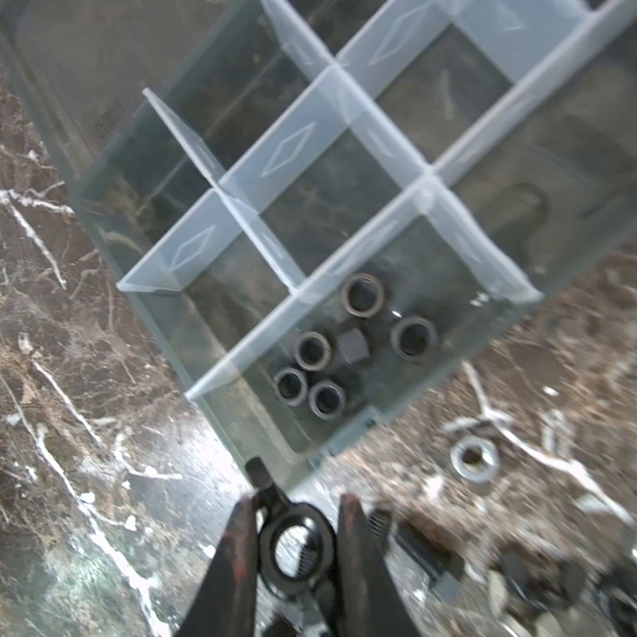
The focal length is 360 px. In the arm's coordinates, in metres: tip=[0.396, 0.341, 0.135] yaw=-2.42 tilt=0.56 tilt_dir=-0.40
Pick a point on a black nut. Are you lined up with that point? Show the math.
Black nut: at (292, 582)
Spot straight below the gripper: (299, 519)
Gap right in the image ≈ 0.004 m
Gap up in the image ≈ -0.002 m
Image right, in the arm's axes = (cos(yaw), sin(yaw)) = (cos(-2.42), sin(-2.42)) = (-0.751, -0.661)
Image up, in the arm's axes = (-sin(yaw), cos(yaw)) = (0.661, -0.751)
Move = gap right * image right + gap up * image up = 0.004 * (-0.751, -0.661) + (-0.002) * (0.661, -0.751) = (-0.004, -0.001) m
Goal = tip + move = (0.396, 0.341) + (-0.004, -0.001) = (0.392, 0.340) m
Length of the move = sqrt((-0.004)^2 + (-0.001)^2) = 0.004 m
Lined up (within 0.02 m)? 0.004 < 0.02, so yes
